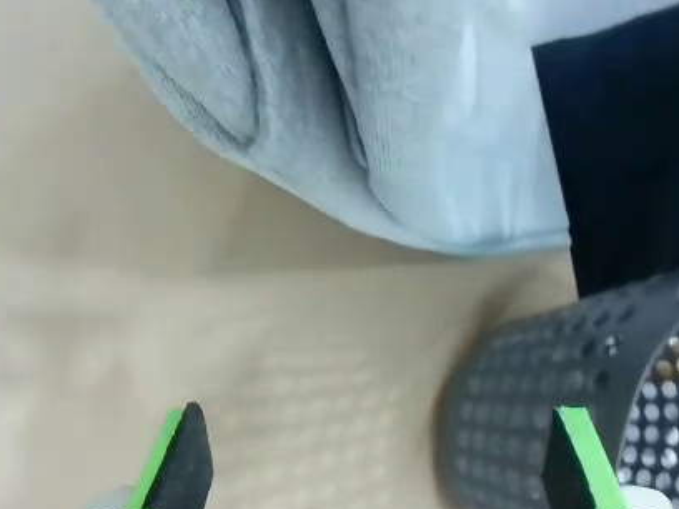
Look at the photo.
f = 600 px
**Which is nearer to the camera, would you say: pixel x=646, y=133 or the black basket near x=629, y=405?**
black basket near x=629, y=405

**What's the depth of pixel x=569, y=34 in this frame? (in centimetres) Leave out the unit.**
194.1

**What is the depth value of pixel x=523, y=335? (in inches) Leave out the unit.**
16.1

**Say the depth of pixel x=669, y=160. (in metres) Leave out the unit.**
0.467

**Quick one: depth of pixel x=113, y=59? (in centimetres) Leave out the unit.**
38.0

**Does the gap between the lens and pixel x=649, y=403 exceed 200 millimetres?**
Yep

